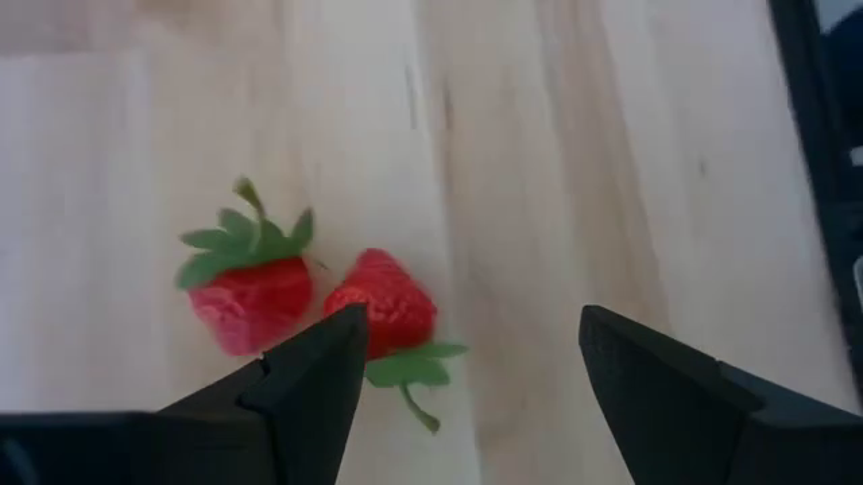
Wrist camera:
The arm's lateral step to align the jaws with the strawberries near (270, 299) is 52 mm to the left.
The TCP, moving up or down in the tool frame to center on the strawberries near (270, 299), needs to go 5 mm up.
